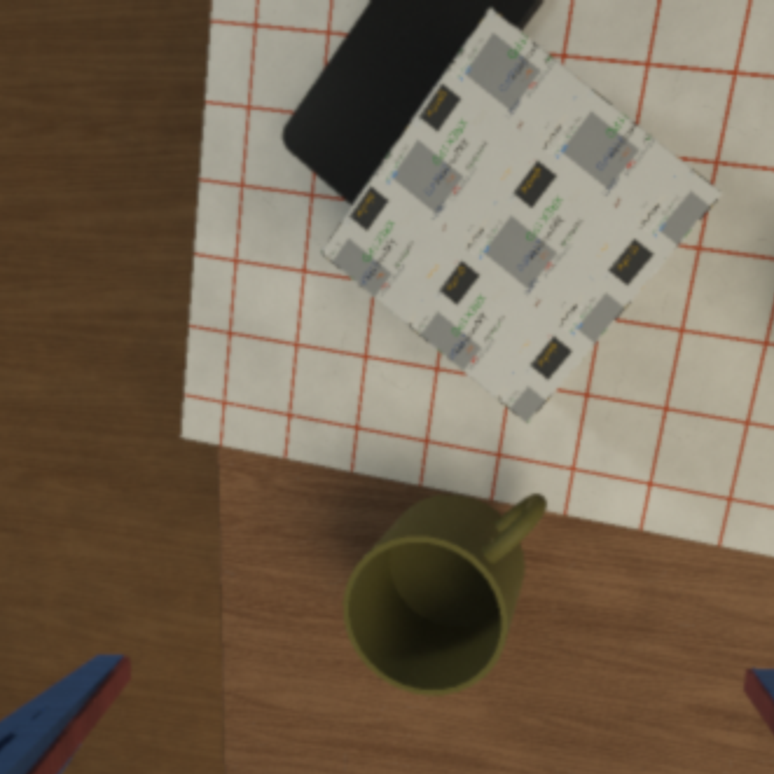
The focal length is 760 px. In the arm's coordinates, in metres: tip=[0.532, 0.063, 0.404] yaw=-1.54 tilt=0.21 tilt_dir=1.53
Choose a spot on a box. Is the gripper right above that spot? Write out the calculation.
Box: at (517, 218)
Going straight down, the gripper lands at: (560, 396)
Gap right in the picture ≈ -0.018 m
Gap up in the picture ≈ 0.091 m
Picture right, in the arm's axes = (cos(yaw), sin(yaw)) = (cos(-1.54), sin(-1.54)) = (0.031, -1.000)
Picture up, in the arm's axes = (-sin(yaw), cos(yaw)) = (1.000, 0.031)
Move = gap right × picture right + gap up × picture up = -0.018 × (0.031, -1.000) + 0.091 × (1.000, 0.031) = (0.090, 0.021) m
New position = tip + move = (0.532, 0.063) + (0.090, 0.021) = (0.622, 0.084) m
Distance to move = √(0.090² + 0.021²) = 0.092 m
Lined up (within 0.02 m)? 0.092 ≥ 0.02, so no
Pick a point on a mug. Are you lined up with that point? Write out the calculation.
Mug: at (438, 595)
Going straight down, the gripper lands at: (560, 396)
Gap right in the picture ≈ -0.068 m
Gap up in the picture ≈ -0.126 m
Picture right, in the arm's axes = (cos(yaw), sin(yaw)) = (cos(-1.54), sin(-1.54)) = (0.031, -1.000)
Picture up, in the arm's axes = (-sin(yaw), cos(yaw)) = (1.000, 0.031)
Move = gap right × picture right + gap up × picture up = -0.068 × (0.031, -1.000) + (-0.126) × (1.000, 0.031) = (-0.128, 0.064) m
New position = tip + move = (0.532, 0.063) + (-0.128, 0.064) = (0.404, 0.127) m
Distance to move = √((-0.128)² + 0.064²) = 0.143 m
Lined up (within 0.02 m)? 0.143 ≥ 0.02, so no
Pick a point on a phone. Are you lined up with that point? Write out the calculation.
Phone: at (382, 83)
Going straight down, the gripper lands at: (560, 396)
Gap right in the picture ≈ -0.105 m
Gap up in the picture ≈ 0.167 m
Picture right, in the arm's axes = (cos(yaw), sin(yaw)) = (cos(-1.54), sin(-1.54)) = (0.031, -1.000)
Picture up, in the arm's axes = (-sin(yaw), cos(yaw)) = (1.000, 0.031)
Move = gap right × picture right + gap up × picture up = -0.105 × (0.031, -1.000) + 0.167 × (1.000, 0.031) = (0.164, 0.110) m
New position = tip + move = (0.532, 0.063) + (0.164, 0.110) = (0.696, 0.173) m
Distance to move = √(0.164² + 0.110²) = 0.197 m
Lined up (within 0.02 m)? 0.197 ≥ 0.02, so no
